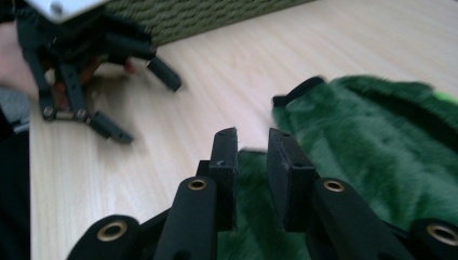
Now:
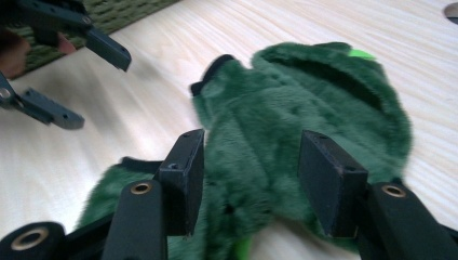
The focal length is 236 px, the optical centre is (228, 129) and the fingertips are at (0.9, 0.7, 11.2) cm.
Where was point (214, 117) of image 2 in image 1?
[300, 132]
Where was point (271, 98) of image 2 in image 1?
[365, 125]
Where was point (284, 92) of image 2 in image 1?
[376, 122]
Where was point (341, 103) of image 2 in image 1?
[420, 141]
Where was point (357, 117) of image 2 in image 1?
[441, 158]
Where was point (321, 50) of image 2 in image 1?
[410, 89]
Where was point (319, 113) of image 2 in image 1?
[408, 148]
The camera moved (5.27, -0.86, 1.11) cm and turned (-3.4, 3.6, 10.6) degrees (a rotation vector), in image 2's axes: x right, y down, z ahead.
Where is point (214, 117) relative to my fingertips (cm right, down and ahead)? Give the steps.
In image 1: (300, 132)
Lens distortion: small
With the camera's turn undone = (300, 132) rotated by (3.4, -3.6, -10.6) degrees = (282, 106)
Disparity in x = 282 - 214 = 68 px
Pixels from centre = 282 - 228 = 54 px
Depth = (focal length · move right - pixels from centre · move ahead) / disparity = (236 · 5.27 - 54 · 1.11) / 68 = (1243.72 - 59.94) / 68 = 1183.78 / 68 = 17.4 cm
Right of the camera = (x - centre x) · depth / focal length = (214 - 228) · 17.4 / 236 = -1.0 cm
Down from the camera = (y - centre y) · depth / focal length = (117 - 129) · 17.4 / 236 = -0.9 cm
Offset = (right, down, depth) - fingertips = (-1.0, -0.9, 17.4) - (0.9, 0.7, 11.2) = (-1.9, -1.6, 6.2) cm
Is that point where the fingertips would close? no
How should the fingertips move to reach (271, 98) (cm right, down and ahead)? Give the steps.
In image 1: (365, 125)
Lens distortion: small
With the camera's turn undone = (365, 125) rotated by (3.4, -3.6, -10.6) degrees = (342, 88)
Disparity in x = 342 - 271 = 71 px
Pixels from centre = 342 - 228 = 114 px
Depth = (focal length · move right - pixels from centre · move ahead) / disparity = (236 · 5.27 - 114 · 1.11) / 71 = (1243.72 - 126.54) / 71 = 1117.18 / 71 = 15.7 cm
Right of the camera = (x - centre x) · depth / focal length = (271 - 228) · 15.7 / 236 = 2.9 cm
Down from the camera = (y - centre y) · depth / focal length = (98 - 129) · 15.7 / 236 = -2.1 cm
Offset = (right, down, depth) - fingertips = (2.9, -2.1, 15.7) - (0.9, 0.7, 11.2) = (2.0, -2.8, 4.5) cm
Is that point where the fingertips would close? no
